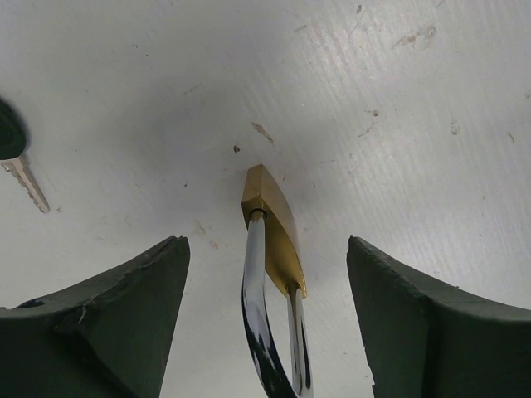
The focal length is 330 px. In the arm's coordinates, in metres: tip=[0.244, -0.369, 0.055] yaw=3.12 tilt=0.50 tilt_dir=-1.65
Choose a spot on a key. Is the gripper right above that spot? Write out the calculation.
Key: pixel (13, 141)
Going straight down, the gripper lands at: (266, 241)
Offset right in the picture ≈ -0.126 m
Offset up in the picture ≈ 0.040 m
Picture right, in the arm's axes = (cos(yaw), sin(yaw)) = (cos(3.12), sin(3.12)) = (-1.000, 0.022)
Picture up, in the arm's axes = (-sin(yaw), cos(yaw)) = (-0.022, -1.000)
Move = offset right × picture right + offset up × picture up = -0.126 × (-1.000, 0.022) + 0.040 × (-0.022, -1.000) = (0.125, -0.043) m
New position = tip + move = (0.244, -0.369) + (0.125, -0.043) = (0.369, -0.412) m
Length of the move = √(0.125² + (-0.043)²) = 0.132 m
Lined up (within 0.02 m)? 0.132 ≥ 0.02, so no
